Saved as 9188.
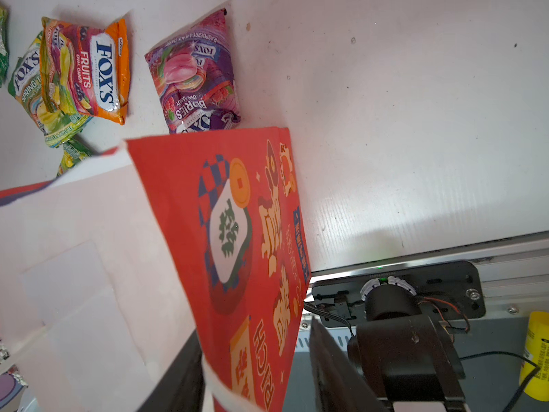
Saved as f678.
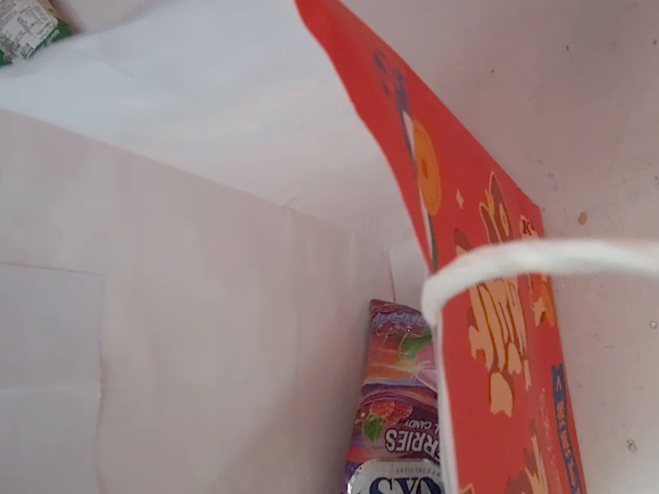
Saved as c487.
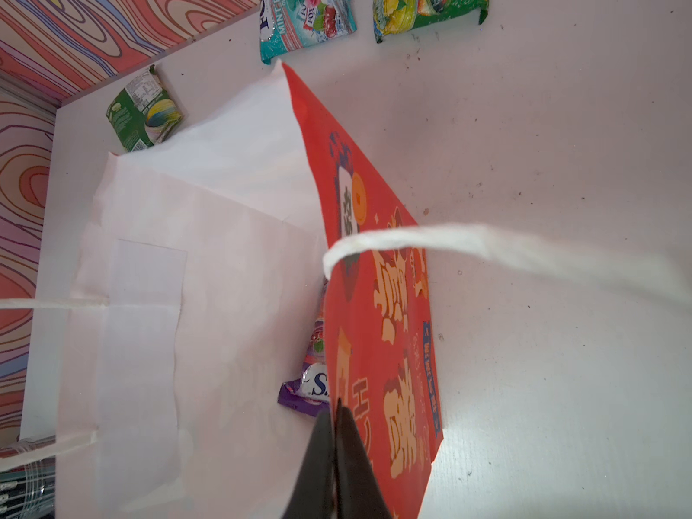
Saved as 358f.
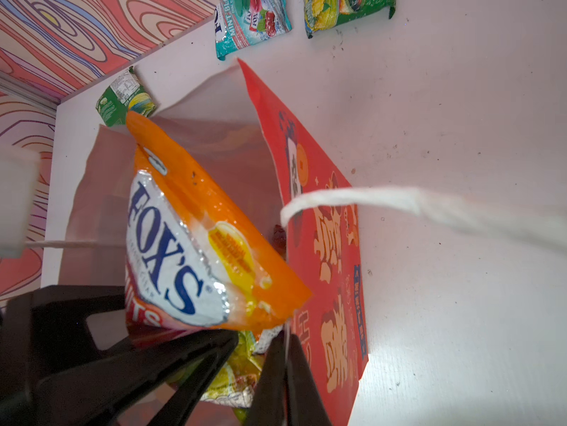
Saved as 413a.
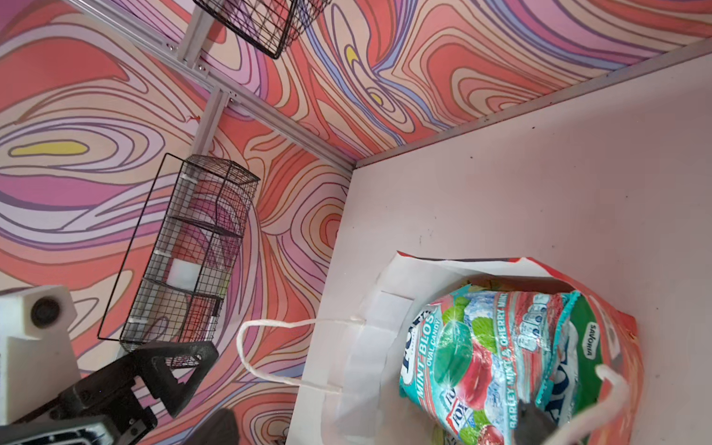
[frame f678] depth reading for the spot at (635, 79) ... 31 centimeters
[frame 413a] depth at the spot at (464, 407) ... 23 centimeters
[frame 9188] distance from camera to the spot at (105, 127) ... 38 centimeters
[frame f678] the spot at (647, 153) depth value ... 30 centimeters
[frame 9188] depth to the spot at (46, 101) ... 35 centimeters
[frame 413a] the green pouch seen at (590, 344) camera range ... 20 centimeters
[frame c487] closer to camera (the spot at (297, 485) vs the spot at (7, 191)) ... The spot at (297, 485)
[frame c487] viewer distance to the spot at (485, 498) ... 30 centimeters
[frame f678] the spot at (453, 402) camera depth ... 9 centimeters
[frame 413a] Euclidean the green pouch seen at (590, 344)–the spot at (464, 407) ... 10 centimeters
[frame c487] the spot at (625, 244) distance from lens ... 29 centimeters
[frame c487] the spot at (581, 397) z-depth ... 29 centimeters
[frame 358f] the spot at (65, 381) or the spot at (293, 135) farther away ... The spot at (293, 135)
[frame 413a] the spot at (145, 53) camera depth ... 69 centimeters
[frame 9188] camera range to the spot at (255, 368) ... 11 centimeters
